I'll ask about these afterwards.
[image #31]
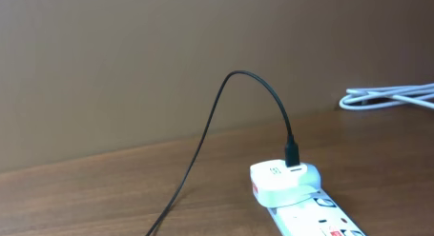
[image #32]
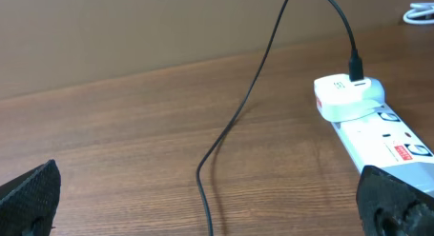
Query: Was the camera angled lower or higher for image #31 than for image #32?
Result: higher
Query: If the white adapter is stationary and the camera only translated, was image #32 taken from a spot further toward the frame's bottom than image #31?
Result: yes
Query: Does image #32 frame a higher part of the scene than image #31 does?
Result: no
